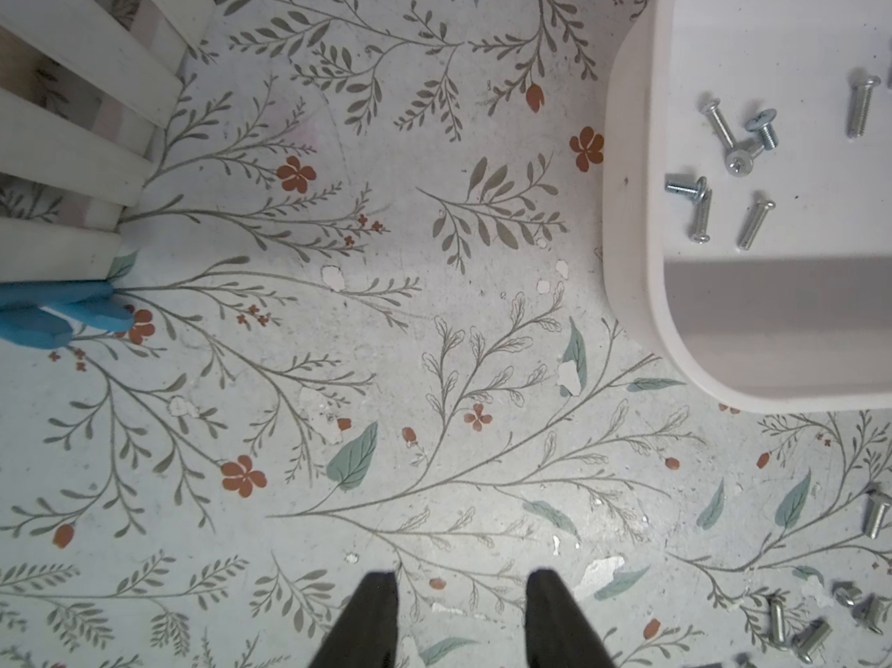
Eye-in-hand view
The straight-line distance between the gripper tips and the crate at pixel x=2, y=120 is 6 in.
